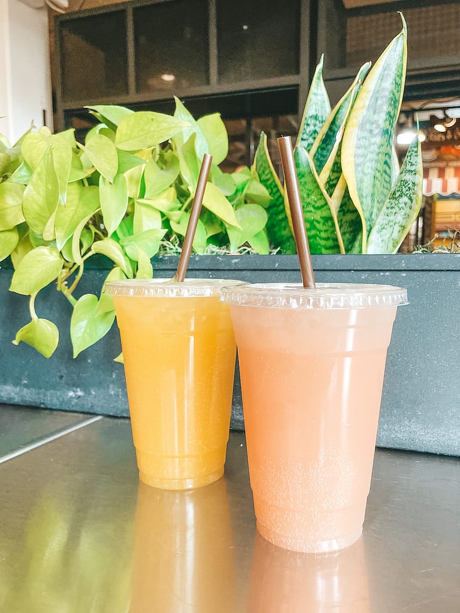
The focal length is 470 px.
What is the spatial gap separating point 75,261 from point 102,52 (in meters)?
2.19

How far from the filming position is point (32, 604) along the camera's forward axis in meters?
0.30

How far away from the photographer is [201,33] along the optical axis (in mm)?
2123

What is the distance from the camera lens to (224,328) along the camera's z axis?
1.49 feet

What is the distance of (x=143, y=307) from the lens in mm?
437

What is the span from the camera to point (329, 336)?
334 mm

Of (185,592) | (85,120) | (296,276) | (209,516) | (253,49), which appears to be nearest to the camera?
(185,592)

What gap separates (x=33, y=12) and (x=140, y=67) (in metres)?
0.81

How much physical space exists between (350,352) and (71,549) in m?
0.26

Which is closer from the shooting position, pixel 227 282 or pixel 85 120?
pixel 227 282

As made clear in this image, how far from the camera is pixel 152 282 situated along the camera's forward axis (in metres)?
0.47

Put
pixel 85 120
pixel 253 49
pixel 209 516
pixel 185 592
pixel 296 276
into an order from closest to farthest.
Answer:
pixel 185 592, pixel 209 516, pixel 296 276, pixel 253 49, pixel 85 120

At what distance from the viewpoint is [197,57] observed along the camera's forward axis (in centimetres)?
214

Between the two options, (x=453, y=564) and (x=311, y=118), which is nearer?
(x=453, y=564)

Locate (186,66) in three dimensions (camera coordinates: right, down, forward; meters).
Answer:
(-0.20, -1.09, 2.16)

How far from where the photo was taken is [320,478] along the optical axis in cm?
36

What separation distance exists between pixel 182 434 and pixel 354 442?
0.56 ft

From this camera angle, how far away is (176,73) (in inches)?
85.5

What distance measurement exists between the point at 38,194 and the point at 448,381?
1.60ft

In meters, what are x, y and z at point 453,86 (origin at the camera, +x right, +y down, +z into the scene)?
(0.91, -0.90, 1.94)

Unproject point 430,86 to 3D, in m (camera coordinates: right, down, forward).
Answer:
(0.82, -0.91, 1.95)

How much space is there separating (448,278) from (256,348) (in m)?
0.26
